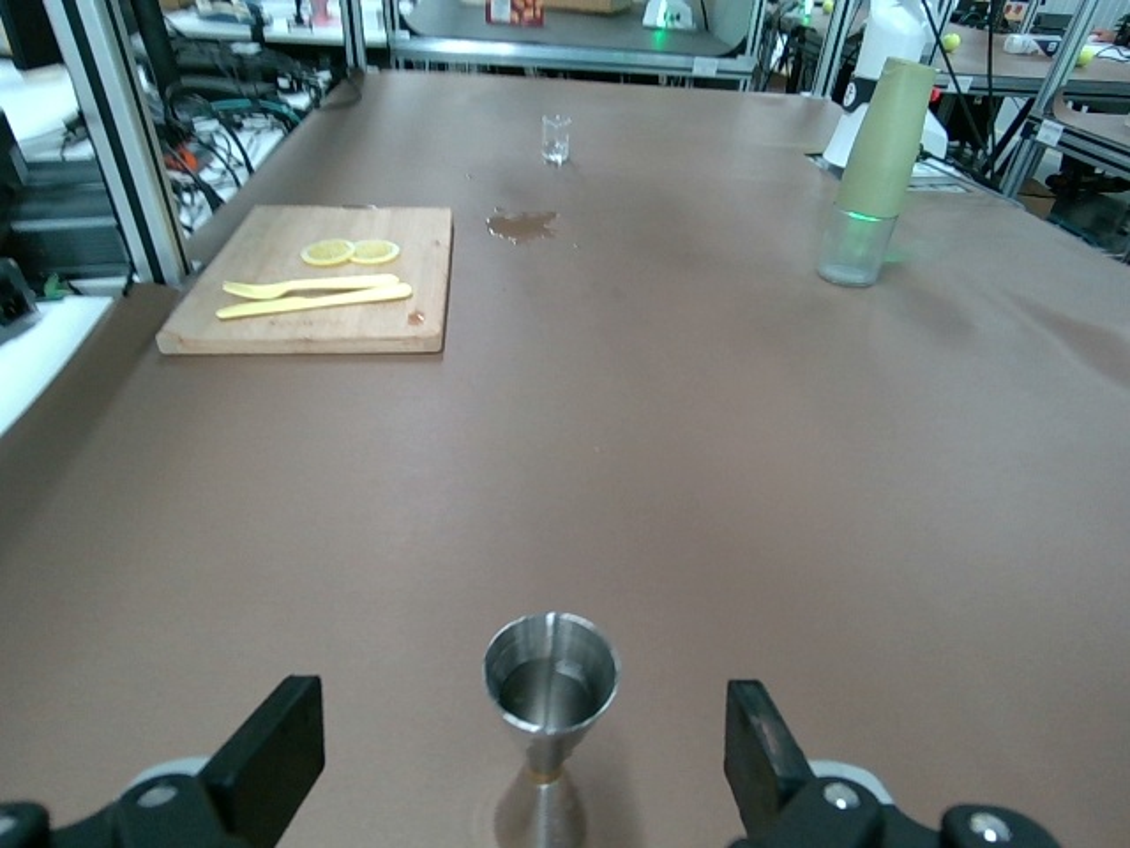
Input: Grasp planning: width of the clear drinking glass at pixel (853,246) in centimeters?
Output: About 7 cm.
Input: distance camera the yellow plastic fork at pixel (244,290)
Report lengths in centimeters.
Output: About 64 cm.
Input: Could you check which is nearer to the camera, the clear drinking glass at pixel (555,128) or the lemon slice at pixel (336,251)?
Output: The lemon slice.
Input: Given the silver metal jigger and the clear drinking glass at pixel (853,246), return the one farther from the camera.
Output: The clear drinking glass.
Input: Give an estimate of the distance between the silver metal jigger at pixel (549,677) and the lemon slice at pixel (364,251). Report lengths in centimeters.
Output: About 59 cm.
